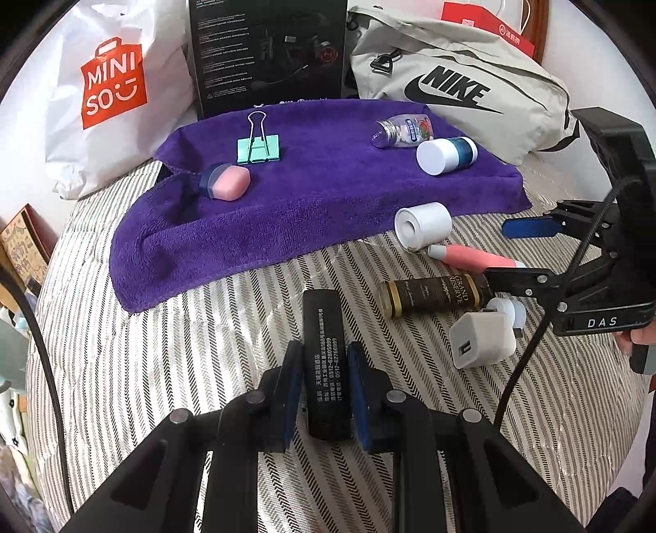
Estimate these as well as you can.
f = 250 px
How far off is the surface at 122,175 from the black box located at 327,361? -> About 357 mm
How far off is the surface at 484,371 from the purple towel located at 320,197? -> About 142 mm
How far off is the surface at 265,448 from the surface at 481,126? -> About 416 mm
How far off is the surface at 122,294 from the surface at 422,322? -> About 189 mm
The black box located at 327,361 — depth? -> About 115 mm
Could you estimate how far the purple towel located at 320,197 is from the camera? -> About 140 mm
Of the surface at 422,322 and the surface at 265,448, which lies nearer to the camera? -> The surface at 265,448
